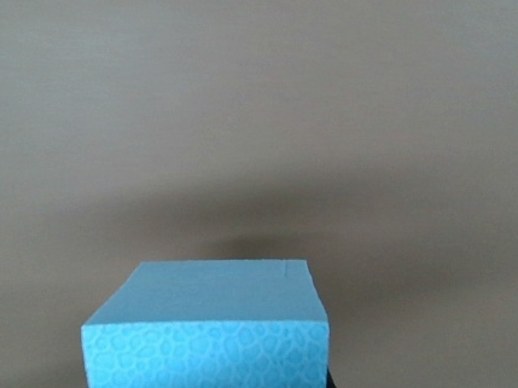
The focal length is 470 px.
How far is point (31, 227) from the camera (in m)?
0.26
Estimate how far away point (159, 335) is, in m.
0.12
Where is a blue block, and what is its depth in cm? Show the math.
Position in the image: (205, 353)
Edges: (86, 366), (326, 366)
Apparent span = 326 - 86 = 240 px
Actual span ~ 6.0 cm
Depth = focal length * actual span / apparent span = 470 * 6.0 / 240 = 11.8 cm
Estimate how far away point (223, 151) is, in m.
0.27
